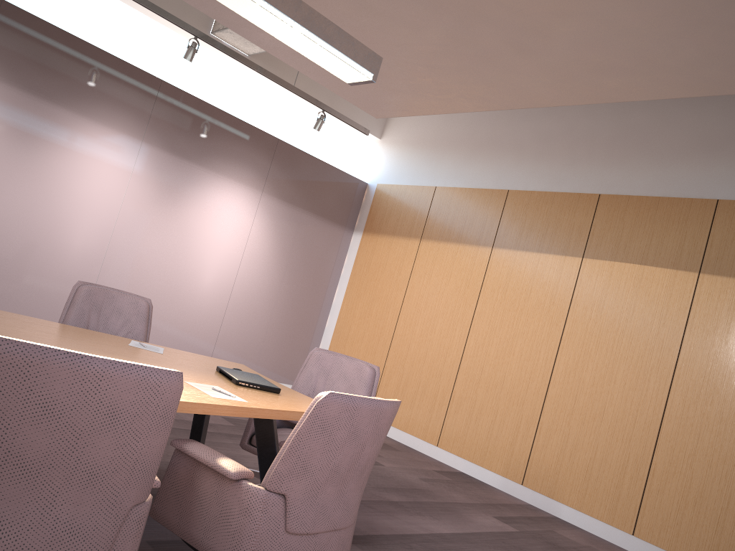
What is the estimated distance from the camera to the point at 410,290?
25.3 feet

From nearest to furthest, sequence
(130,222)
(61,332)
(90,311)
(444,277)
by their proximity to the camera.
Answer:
(61,332), (90,311), (130,222), (444,277)

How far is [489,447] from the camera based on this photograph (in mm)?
6379

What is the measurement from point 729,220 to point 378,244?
163 inches

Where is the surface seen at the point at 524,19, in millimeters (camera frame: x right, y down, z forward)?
(895, -1460, 3632)

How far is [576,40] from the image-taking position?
3692mm

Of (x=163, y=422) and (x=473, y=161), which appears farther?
(x=473, y=161)

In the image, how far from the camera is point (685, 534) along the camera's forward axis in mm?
4960

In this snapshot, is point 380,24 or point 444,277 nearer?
point 380,24

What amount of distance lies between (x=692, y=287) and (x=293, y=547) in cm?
456

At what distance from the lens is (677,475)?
510 cm

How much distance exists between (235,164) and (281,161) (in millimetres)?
639

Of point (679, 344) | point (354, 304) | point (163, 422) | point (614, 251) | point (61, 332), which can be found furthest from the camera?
point (354, 304)

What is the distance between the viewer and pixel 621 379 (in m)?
5.62

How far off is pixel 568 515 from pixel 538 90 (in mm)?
3675

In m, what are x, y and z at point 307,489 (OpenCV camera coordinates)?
(-0.19, 0.69, 2.04)

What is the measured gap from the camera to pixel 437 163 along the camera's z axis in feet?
26.0

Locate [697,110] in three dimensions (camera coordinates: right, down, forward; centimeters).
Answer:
(299, -150, 577)

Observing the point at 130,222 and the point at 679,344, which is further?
the point at 130,222

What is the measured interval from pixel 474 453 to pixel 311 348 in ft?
9.47

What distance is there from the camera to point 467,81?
4.68 meters

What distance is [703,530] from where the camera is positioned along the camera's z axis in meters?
4.88

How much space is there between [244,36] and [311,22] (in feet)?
7.46
